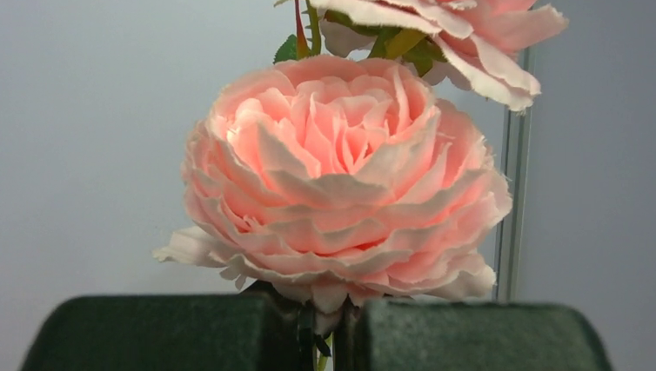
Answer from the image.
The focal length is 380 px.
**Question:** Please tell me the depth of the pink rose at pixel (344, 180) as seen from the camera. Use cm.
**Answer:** about 7.6 cm

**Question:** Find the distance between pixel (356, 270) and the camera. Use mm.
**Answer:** about 81 mm

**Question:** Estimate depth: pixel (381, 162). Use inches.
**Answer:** about 3.0 in

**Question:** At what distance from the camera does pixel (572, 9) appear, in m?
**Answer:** about 0.534 m

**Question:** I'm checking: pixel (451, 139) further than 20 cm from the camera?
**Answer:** no

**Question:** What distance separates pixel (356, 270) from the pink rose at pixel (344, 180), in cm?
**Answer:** about 2.0 cm

